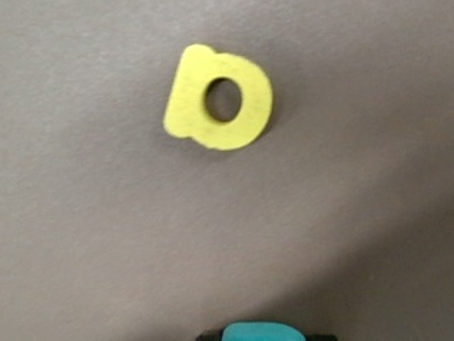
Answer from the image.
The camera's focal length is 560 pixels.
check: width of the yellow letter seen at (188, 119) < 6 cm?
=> yes
